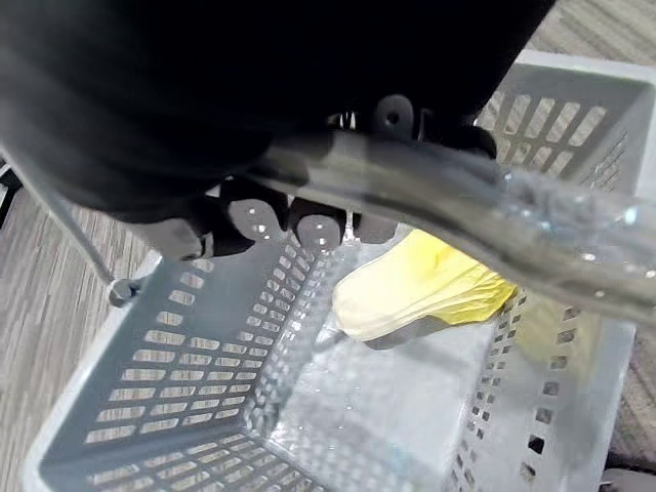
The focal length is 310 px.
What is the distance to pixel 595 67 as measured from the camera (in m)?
0.17

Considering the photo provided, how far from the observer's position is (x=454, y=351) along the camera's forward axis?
0.983ft

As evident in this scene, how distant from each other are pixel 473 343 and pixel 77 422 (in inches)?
12.28

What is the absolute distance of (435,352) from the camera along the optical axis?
30.5 centimetres

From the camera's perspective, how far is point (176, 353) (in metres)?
0.24

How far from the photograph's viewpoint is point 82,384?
0.604 ft

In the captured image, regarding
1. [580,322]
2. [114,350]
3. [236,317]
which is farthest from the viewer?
[236,317]

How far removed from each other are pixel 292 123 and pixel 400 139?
27mm

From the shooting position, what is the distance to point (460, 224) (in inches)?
2.82

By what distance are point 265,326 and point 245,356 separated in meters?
0.04

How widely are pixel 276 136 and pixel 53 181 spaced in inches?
1.79

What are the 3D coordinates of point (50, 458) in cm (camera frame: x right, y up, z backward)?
(-15.8, -11.8, -17.8)

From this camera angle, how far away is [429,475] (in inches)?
10.70

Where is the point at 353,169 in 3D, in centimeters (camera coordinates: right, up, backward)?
(0.8, 2.1, -7.3)

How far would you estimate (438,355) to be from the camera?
30.3cm

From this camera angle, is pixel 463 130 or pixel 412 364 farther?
pixel 412 364

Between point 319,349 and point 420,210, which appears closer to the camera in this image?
point 420,210

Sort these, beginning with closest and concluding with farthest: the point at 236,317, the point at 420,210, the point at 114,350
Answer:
the point at 420,210
the point at 114,350
the point at 236,317

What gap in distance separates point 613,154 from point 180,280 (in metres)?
0.29

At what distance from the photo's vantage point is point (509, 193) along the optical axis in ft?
0.23

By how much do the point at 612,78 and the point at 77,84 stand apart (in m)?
0.24

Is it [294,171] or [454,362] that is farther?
[454,362]

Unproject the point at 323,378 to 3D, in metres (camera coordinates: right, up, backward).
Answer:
(0.004, -0.130, -0.333)
